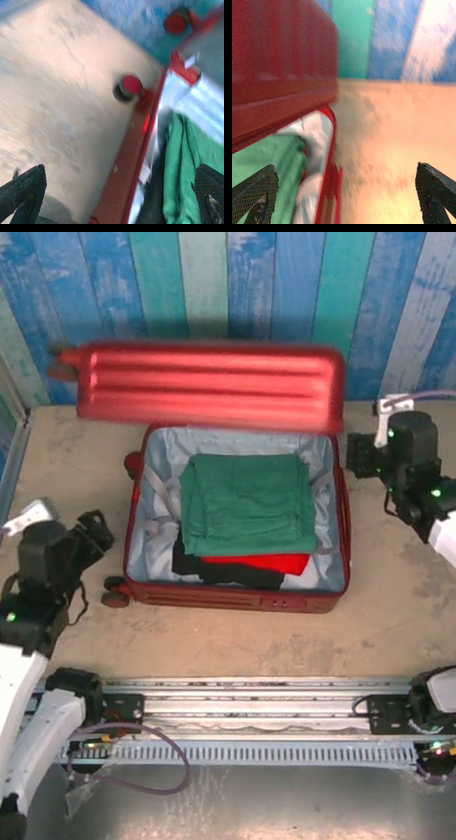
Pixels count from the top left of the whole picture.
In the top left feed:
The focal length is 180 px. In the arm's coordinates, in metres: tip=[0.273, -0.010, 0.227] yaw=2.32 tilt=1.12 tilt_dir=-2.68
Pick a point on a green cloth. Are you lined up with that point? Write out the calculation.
Green cloth: pixel (188, 172)
Spot straight below the gripper: (42, 209)
Gap right in the image ≈ 0.210 m
Gap up in the image ≈ 0.057 m
Image right, in the arm's axes = (cos(yaw), sin(yaw)) = (cos(2.32), sin(2.32)) = (-0.681, 0.732)
Image up, in the arm's axes = (-sin(yaw), cos(yaw)) = (-0.732, -0.681)
Move = gap right * image right + gap up * image up = 0.210 * (-0.681, 0.732) + 0.057 * (-0.732, -0.681) = (-0.185, 0.115) m
Target = tip + move = (0.273, -0.010) + (-0.185, 0.115) = (0.088, 0.105) m
Distance to move = sqrt((-0.185)^2 + 0.115^2) = 0.218 m
Lined up (within 0.02 m)? 0.218 >= 0.02, so no
